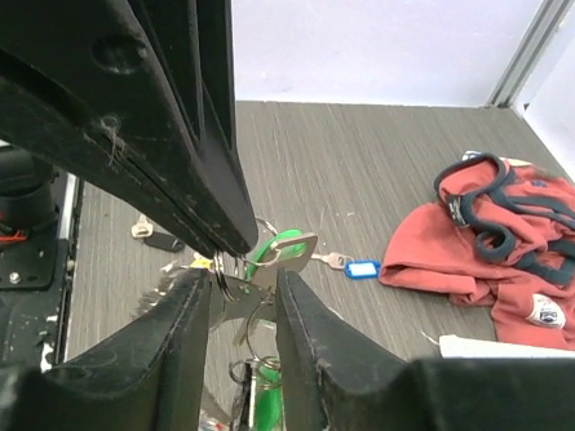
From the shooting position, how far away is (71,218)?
565 millimetres

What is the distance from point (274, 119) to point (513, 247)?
0.38 m

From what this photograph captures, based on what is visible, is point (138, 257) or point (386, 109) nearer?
point (138, 257)

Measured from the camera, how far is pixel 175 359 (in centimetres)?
8.1

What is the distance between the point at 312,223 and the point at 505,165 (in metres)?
0.25

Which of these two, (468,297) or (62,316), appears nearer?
(62,316)

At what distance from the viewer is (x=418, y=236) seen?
2.040 feet

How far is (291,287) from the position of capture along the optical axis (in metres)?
0.12

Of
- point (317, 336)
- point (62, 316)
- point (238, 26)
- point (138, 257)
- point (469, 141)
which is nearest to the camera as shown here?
point (317, 336)

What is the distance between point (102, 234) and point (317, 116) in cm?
38.5

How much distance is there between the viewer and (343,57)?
2.735ft

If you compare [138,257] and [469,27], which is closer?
[138,257]

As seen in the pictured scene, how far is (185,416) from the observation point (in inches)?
3.56

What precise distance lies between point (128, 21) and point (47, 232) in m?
0.53

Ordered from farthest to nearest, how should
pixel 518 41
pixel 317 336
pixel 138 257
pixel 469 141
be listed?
1. pixel 518 41
2. pixel 469 141
3. pixel 138 257
4. pixel 317 336

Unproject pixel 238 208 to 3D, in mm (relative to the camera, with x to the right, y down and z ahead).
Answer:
(-13, -2, 134)

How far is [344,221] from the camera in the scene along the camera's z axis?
646 mm

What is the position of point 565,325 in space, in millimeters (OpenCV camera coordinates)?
(297, 119, 564)

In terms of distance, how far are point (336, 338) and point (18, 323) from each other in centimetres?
47.0

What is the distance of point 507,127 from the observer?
2.832ft

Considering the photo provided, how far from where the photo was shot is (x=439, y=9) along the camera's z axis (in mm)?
804

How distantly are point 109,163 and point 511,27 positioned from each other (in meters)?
0.90

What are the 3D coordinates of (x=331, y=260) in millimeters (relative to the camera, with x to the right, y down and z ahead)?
(50, 52, 596)
